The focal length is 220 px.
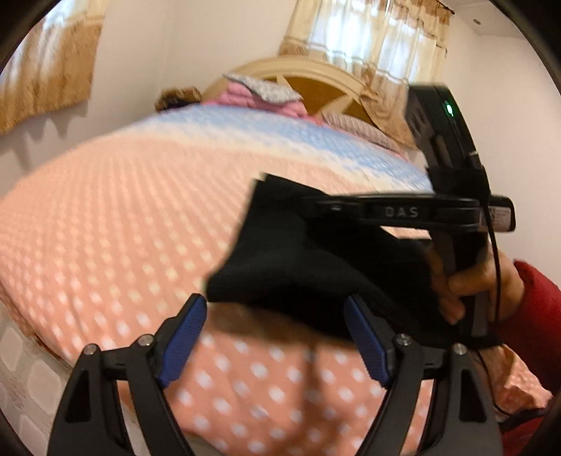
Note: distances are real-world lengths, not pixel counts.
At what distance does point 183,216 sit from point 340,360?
0.666ft

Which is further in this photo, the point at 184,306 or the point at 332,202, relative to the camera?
the point at 332,202

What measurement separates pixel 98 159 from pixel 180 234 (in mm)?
293

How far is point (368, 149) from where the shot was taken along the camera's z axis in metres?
1.004

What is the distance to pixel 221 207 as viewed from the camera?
249 mm

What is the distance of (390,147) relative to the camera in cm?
141.6

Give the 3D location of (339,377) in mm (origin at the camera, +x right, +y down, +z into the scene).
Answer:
(47, 98, 126)

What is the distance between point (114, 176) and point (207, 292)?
25.5 centimetres

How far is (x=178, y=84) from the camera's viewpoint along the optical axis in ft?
4.621

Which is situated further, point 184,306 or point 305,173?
point 305,173

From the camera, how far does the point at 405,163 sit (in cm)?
111.6

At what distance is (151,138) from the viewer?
414mm

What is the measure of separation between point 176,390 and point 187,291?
7.7 cm

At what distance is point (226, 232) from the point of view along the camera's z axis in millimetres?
216

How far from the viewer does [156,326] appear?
126 mm

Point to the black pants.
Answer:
[301, 259]

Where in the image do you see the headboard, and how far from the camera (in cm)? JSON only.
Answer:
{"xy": [316, 81], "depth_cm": 139.5}

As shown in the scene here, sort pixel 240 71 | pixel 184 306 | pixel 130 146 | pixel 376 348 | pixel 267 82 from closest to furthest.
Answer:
pixel 376 348 < pixel 184 306 < pixel 130 146 < pixel 267 82 < pixel 240 71

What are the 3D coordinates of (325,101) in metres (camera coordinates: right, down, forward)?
(0.426, -1.158, 1.490)
